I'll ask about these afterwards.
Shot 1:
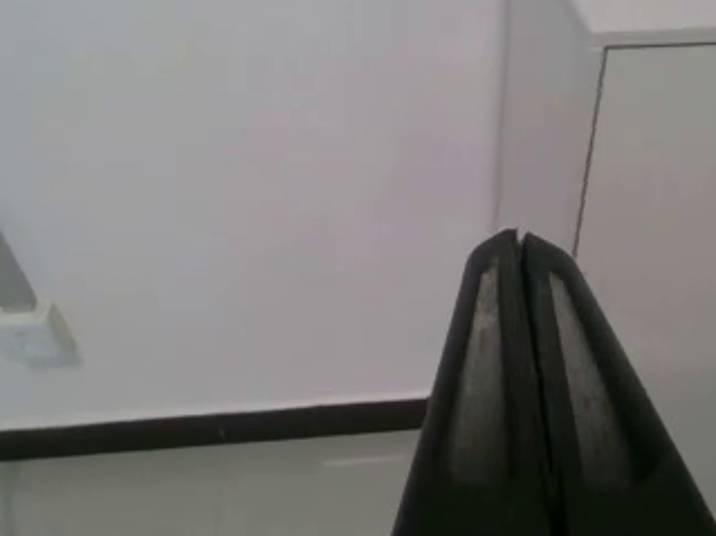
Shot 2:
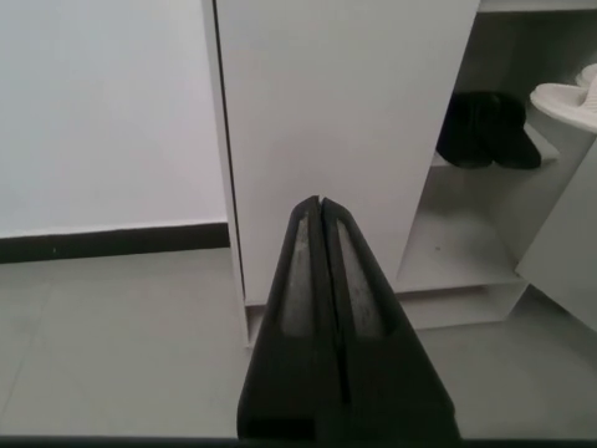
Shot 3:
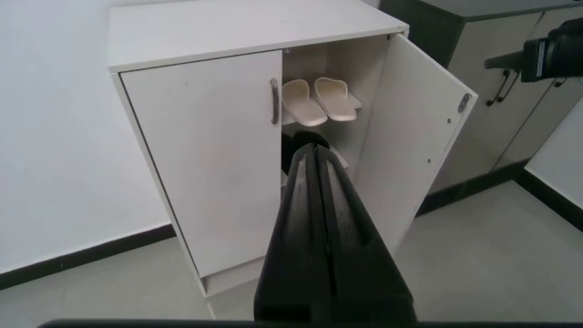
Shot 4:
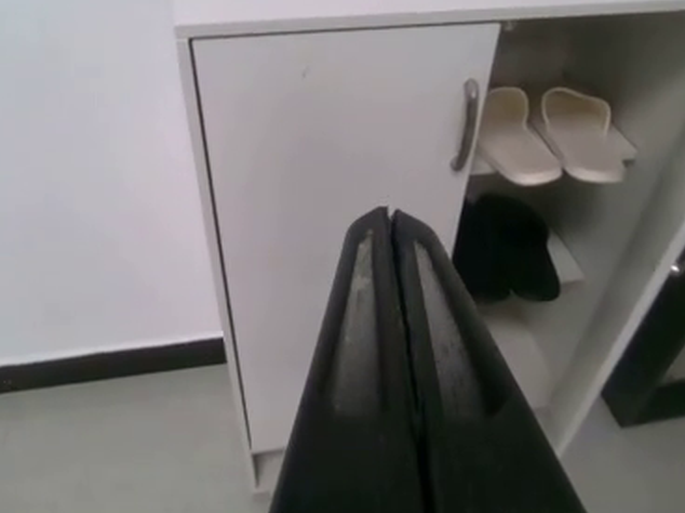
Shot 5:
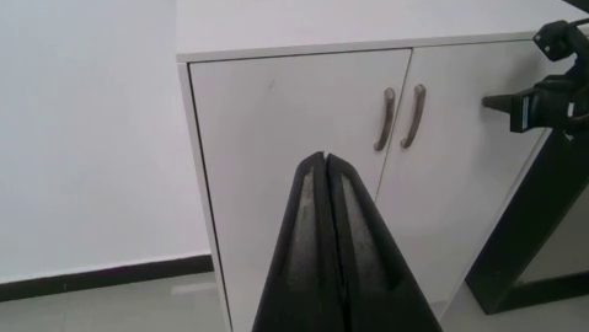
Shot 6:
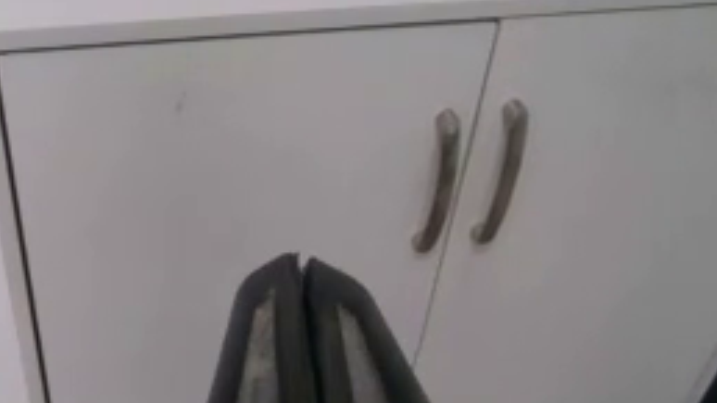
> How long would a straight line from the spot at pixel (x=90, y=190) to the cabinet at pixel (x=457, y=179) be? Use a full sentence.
Measured point to point, the spot at pixel (x=90, y=190) and the cabinet at pixel (x=457, y=179) are 9.4in apart.
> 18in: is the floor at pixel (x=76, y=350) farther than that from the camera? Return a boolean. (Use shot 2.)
true
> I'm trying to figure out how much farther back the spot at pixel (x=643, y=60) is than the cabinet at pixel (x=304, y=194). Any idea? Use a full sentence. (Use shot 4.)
How much farther the spot at pixel (x=643, y=60) is than the cabinet at pixel (x=304, y=194) from the camera: 5.5in.
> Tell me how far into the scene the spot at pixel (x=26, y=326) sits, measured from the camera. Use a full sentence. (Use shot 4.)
The spot at pixel (x=26, y=326) has a depth from the camera of 43.5in.
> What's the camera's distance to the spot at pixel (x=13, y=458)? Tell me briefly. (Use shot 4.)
The camera depth at the spot at pixel (x=13, y=458) is 43.7in.
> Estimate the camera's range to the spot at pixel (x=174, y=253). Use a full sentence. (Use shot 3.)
In camera coordinates, the spot at pixel (x=174, y=253) has a depth of 45.2in.
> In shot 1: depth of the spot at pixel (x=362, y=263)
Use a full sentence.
The estimated depth of the spot at pixel (x=362, y=263) from the camera is 39.5in.
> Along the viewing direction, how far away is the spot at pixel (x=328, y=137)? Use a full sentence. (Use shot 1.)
The camera sees the spot at pixel (x=328, y=137) at a depth of 34.0in.
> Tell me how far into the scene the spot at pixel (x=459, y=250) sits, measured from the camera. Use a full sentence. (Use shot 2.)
The spot at pixel (x=459, y=250) lies at roughly 33.9in from the camera.
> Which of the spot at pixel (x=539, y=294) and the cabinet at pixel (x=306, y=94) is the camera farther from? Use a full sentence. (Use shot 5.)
Of the spot at pixel (x=539, y=294) and the cabinet at pixel (x=306, y=94), the one farther from the camera is the spot at pixel (x=539, y=294).
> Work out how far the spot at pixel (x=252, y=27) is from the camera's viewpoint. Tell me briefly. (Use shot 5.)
The spot at pixel (x=252, y=27) is at a depth of 19.9in.
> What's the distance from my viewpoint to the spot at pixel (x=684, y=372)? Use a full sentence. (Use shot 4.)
Looking through the camera, the spot at pixel (x=684, y=372) is about 45.4in away.
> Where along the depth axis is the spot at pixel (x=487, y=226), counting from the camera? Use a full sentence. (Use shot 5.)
The spot at pixel (x=487, y=226) has a depth from the camera of 34.1in.
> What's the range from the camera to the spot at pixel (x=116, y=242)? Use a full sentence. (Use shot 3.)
Looking through the camera, the spot at pixel (x=116, y=242) is about 43.2in away.
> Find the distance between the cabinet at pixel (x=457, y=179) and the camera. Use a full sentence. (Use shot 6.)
From the lens, the cabinet at pixel (x=457, y=179) is about 24.0in away.
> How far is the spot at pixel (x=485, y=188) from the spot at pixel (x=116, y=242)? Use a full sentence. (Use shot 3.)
The straight-line distance between the spot at pixel (x=485, y=188) and the spot at pixel (x=116, y=242) is 67.7in.
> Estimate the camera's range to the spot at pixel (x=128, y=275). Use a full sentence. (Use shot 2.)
Seen from the camera, the spot at pixel (x=128, y=275) lies at a depth of 37.4in.
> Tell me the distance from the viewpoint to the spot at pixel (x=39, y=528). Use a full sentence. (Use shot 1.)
Seen from the camera, the spot at pixel (x=39, y=528) lies at a depth of 47.0in.
